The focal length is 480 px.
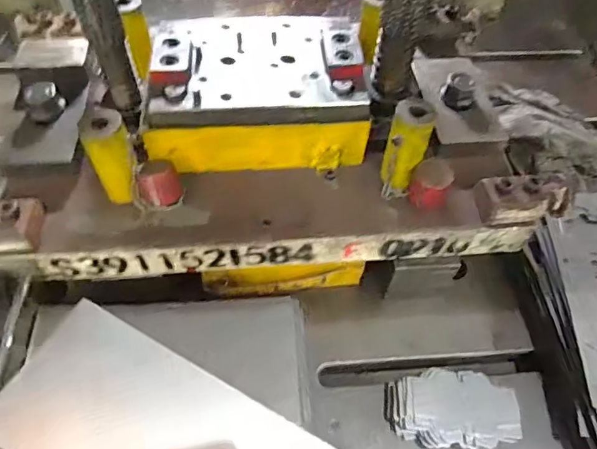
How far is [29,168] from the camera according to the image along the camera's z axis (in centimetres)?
51.9

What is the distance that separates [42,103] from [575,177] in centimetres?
71.6

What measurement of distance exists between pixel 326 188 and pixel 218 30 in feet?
0.716

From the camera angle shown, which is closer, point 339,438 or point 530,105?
point 339,438

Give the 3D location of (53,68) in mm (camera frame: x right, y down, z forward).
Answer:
(-299, -190, 591)

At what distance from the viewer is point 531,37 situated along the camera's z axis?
3.875 ft

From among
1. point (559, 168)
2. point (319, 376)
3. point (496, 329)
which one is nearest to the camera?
point (319, 376)

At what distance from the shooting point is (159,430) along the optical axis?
374mm

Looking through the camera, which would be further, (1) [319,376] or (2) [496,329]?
(2) [496,329]

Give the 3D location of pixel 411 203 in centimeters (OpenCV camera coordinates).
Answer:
(12.2, -2.3, 52.1)

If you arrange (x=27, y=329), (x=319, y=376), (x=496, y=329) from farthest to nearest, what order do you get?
(x=496, y=329), (x=319, y=376), (x=27, y=329)

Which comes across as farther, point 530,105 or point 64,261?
point 530,105

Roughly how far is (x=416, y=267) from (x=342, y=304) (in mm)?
110

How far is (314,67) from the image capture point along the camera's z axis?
514 millimetres

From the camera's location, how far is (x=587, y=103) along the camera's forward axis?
0.906 meters

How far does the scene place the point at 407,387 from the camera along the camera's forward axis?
504 mm

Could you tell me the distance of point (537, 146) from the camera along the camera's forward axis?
27.92 inches

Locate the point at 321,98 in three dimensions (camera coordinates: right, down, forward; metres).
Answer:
(0.023, -0.128, 0.489)

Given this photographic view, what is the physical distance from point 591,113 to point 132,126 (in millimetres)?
840

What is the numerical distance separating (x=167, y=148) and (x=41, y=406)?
0.266 m

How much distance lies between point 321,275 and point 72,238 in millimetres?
272

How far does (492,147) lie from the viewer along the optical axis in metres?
0.566

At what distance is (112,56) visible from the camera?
1.585 feet
